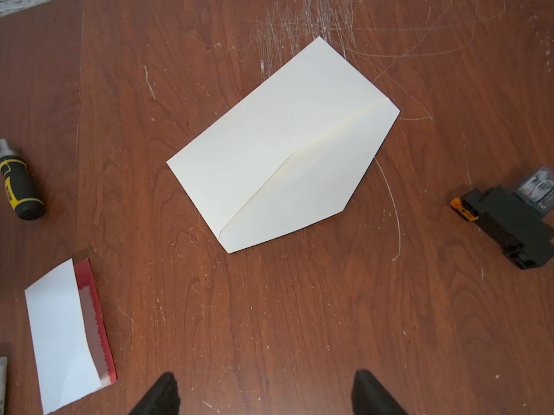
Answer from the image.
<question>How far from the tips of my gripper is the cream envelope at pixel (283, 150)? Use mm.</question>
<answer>Roughly 232 millimetres.</answer>
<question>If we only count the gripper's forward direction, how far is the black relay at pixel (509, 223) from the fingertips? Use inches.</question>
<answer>5.2 inches from the fingertips.</answer>
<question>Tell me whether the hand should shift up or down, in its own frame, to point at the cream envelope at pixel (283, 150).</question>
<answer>Go up.</answer>
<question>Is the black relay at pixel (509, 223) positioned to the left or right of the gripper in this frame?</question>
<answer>Right, as far as I can tell.</answer>
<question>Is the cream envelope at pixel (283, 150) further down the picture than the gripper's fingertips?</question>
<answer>No.</answer>
